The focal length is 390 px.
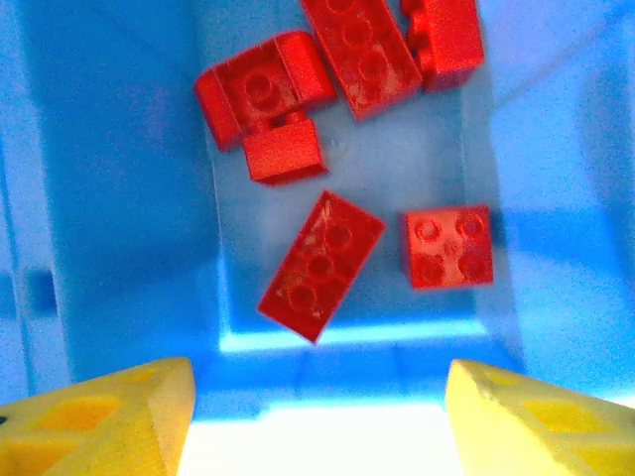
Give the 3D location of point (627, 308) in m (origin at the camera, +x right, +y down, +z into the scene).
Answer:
(0.075, 0.017, 0.092)

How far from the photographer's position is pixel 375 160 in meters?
0.190

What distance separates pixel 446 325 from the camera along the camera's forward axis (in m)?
0.190

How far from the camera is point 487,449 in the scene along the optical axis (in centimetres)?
7.4

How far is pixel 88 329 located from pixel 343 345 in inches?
4.54

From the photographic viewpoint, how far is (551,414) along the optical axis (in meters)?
0.072

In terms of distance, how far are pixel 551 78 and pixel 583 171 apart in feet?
0.098

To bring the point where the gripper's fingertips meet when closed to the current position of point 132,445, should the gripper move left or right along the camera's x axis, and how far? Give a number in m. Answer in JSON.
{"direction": "left", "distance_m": 0.033}

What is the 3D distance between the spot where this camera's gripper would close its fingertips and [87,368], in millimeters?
63

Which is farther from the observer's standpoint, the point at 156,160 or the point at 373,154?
the point at 373,154

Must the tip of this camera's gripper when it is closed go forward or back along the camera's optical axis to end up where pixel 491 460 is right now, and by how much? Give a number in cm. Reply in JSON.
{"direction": "back", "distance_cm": 2.2}

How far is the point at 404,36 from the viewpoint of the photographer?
18.0 centimetres

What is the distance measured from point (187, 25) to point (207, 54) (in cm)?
1.5

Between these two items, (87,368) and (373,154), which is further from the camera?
(373,154)

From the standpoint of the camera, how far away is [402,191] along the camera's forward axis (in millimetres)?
189

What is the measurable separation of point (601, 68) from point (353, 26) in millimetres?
103

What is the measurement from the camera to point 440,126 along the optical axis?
0.185m

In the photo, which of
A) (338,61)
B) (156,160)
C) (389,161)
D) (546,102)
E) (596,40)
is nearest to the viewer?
(596,40)

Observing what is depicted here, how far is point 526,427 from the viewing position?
0.062 meters

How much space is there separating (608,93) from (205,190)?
0.158 meters

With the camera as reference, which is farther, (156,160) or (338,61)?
(338,61)

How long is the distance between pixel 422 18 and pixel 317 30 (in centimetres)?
4.4

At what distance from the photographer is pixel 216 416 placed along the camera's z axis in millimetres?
151

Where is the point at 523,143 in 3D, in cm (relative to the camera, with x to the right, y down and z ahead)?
(7.0, -3.2, 13.1)

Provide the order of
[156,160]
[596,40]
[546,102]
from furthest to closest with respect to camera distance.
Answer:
[156,160], [546,102], [596,40]

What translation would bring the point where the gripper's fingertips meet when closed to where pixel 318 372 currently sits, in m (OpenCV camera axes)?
(0.000, 0.023, 0.070)

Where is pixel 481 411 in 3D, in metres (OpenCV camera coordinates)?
(0.033, 0.034, 0.076)
